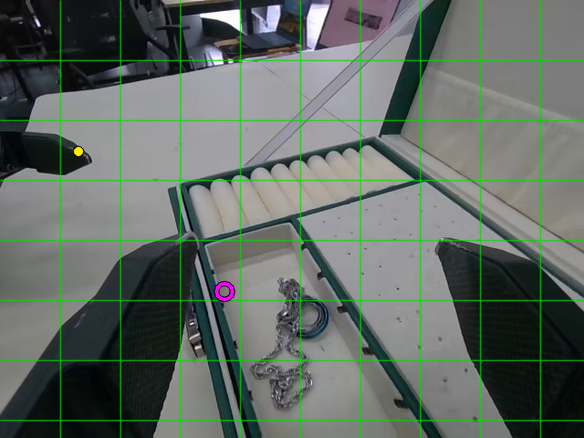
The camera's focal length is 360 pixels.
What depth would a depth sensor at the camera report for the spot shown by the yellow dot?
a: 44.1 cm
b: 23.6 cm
b
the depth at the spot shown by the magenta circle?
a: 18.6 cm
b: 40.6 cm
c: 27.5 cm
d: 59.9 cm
a
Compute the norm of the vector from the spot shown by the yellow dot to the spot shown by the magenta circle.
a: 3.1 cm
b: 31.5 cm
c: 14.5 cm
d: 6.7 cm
c
